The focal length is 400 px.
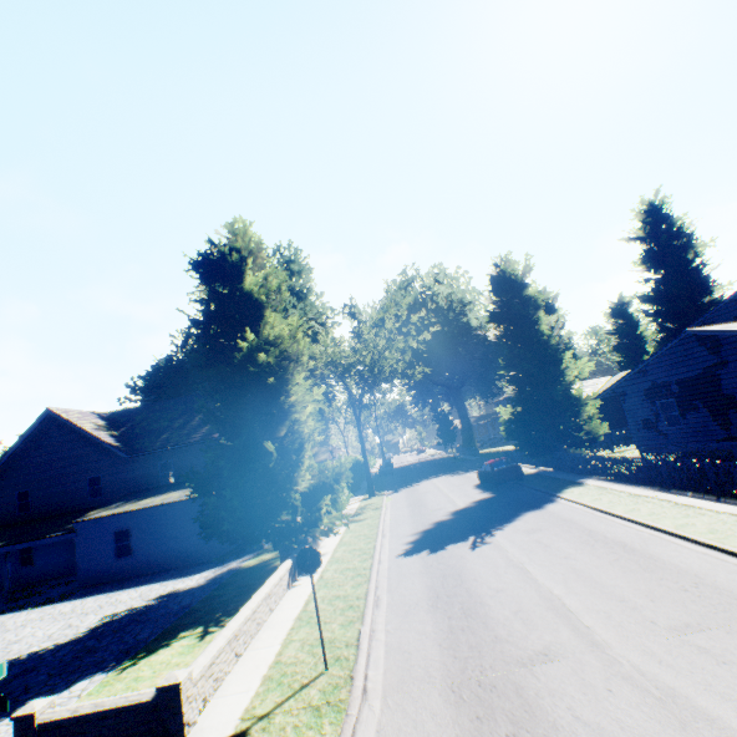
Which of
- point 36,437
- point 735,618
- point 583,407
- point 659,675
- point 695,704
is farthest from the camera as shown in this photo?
point 36,437

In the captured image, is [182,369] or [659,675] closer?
[659,675]

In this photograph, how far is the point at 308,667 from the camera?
313 inches

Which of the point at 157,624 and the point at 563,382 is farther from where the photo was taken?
the point at 563,382

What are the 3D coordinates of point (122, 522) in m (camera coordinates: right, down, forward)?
(-13.52, 8.50, 22.17)

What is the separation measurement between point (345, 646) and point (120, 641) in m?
8.14

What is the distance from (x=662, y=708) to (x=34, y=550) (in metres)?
35.2

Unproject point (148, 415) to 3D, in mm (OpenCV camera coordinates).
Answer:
(-17405, 3754, 32088)

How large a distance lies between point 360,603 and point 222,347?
10807 millimetres

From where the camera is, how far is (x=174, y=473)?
90.2ft

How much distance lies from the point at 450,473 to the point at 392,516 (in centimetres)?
1795

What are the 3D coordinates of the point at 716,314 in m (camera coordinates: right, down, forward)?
(24.10, -3.72, 26.96)

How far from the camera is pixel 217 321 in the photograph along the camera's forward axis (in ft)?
60.0

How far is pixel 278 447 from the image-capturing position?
16.0 m

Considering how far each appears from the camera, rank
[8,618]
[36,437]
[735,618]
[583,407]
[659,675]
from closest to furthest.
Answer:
1. [659,675]
2. [735,618]
3. [8,618]
4. [583,407]
5. [36,437]

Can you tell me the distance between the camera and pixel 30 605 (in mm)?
19666

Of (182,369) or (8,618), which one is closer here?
(8,618)

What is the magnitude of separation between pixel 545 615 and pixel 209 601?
1152cm

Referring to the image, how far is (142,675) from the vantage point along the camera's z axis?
31.1 ft

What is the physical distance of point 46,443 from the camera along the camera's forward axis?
93.3 feet

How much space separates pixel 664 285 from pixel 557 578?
1773 inches

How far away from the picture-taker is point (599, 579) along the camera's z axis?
930 cm

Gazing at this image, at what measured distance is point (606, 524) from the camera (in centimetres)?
1332
